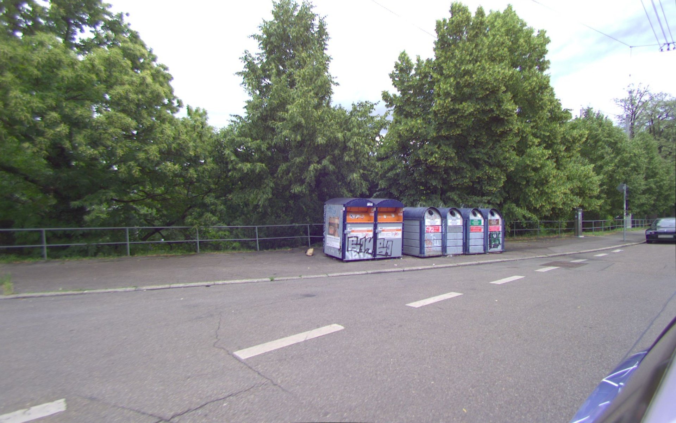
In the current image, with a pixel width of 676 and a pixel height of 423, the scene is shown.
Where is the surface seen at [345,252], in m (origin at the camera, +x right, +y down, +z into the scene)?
(0.38, 1.31, 10.61)

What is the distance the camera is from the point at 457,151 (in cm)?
1889

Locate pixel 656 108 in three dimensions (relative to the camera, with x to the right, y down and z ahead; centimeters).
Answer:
(3610, -1059, 3904)

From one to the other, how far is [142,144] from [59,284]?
16.4 ft

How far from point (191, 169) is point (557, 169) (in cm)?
1694

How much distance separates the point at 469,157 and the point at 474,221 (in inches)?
303

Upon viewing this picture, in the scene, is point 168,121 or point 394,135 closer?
point 168,121

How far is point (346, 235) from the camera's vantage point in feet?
34.8

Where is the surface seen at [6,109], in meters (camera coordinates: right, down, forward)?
(-7.57, -2.19, 8.09)

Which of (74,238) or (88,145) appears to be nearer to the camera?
(88,145)

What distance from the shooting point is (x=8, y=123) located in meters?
8.96

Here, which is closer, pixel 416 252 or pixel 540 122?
pixel 416 252

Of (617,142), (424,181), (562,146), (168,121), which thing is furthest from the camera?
(617,142)

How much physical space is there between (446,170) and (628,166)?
606 inches

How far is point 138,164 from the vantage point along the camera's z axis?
9940mm

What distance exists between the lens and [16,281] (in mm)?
7768

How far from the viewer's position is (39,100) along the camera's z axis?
822 cm

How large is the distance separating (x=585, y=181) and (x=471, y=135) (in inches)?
396

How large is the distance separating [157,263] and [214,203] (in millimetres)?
2899

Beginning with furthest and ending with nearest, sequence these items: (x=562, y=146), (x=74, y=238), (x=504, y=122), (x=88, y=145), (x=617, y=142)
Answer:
1. (x=617, y=142)
2. (x=562, y=146)
3. (x=504, y=122)
4. (x=74, y=238)
5. (x=88, y=145)

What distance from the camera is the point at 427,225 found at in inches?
466

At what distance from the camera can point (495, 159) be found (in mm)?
16615

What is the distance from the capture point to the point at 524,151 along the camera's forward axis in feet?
65.0
